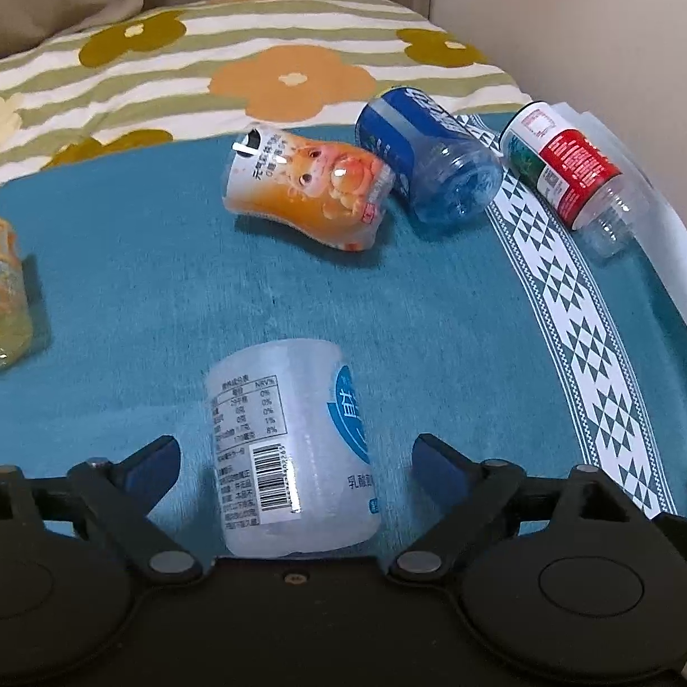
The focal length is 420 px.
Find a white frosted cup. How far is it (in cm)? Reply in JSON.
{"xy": [291, 451], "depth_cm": 13.1}
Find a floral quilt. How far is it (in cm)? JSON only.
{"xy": [192, 69], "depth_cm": 65.1}
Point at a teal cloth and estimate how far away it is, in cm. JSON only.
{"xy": [148, 305], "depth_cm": 22.6}
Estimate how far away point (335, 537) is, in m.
0.120
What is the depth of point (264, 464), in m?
0.132
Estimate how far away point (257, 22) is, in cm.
73.2
